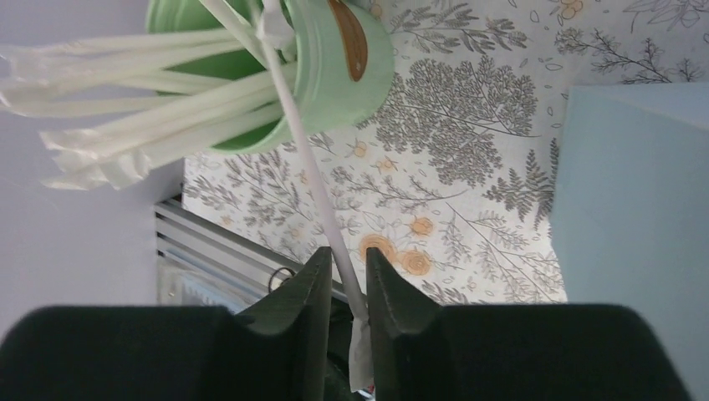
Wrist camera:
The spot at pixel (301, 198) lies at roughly 386mm from the camera.
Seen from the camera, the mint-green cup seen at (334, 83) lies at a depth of 213mm.
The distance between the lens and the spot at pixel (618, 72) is 252mm.
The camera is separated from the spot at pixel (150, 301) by 536mm.
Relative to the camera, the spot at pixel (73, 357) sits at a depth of 32mm.
